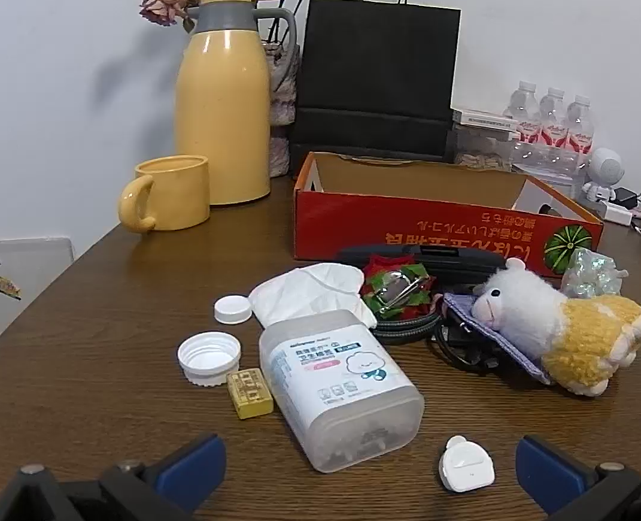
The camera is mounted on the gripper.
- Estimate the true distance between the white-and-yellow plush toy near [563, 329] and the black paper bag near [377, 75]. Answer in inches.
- Estimated: 22.8 inches.
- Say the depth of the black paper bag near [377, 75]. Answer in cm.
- Close to 70.7 centimeters.
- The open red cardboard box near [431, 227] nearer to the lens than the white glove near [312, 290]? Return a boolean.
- False
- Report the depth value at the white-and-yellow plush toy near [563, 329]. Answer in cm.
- Approximately 25.6 centimeters.
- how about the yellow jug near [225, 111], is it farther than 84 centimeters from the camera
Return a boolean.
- False
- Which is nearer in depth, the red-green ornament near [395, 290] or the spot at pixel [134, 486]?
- The spot at pixel [134, 486] is the nearer one.
